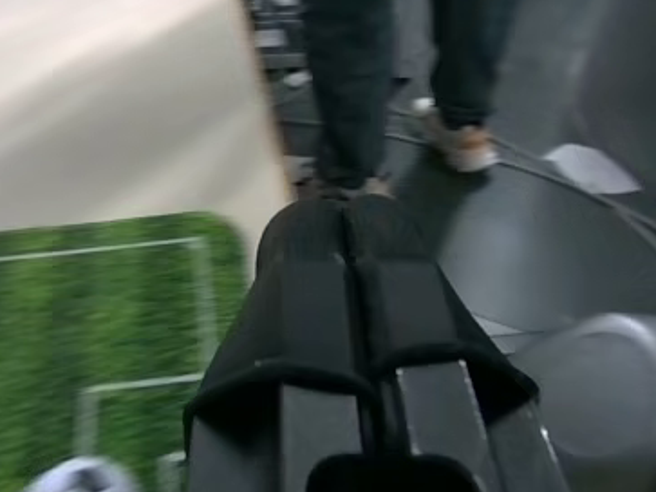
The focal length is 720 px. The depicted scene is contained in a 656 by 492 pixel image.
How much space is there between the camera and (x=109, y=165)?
0.783ft

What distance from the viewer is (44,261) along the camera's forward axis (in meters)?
0.203

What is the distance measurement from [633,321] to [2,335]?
23.4 centimetres

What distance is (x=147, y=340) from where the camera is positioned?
0.182m

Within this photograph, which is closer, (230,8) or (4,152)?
(4,152)

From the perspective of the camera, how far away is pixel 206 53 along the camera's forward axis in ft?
0.971

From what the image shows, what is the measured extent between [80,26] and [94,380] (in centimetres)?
20.6

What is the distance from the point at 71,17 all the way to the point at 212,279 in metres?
0.195

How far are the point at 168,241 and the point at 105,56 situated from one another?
12.8 cm

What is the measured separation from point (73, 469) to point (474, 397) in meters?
0.106

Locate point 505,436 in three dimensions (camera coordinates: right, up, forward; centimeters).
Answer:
(1.6, -1.7, 6.5)

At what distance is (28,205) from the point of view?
0.734 ft

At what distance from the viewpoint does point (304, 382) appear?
6.5 centimetres

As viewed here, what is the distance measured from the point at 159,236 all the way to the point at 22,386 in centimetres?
5.9

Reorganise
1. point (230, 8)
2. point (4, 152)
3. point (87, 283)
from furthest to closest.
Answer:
point (230, 8), point (4, 152), point (87, 283)

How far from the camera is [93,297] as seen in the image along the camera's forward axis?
0.193 m

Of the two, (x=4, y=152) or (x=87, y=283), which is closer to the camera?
(x=87, y=283)

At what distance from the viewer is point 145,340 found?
0.182m

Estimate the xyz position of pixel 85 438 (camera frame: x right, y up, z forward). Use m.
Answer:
(-0.055, -0.044, 0.161)

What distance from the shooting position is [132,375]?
174 millimetres

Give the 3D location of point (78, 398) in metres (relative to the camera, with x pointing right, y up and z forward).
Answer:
(-0.059, -0.036, 0.169)

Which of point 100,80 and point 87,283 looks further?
point 100,80

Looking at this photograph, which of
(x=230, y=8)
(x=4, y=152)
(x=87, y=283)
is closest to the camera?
(x=87, y=283)
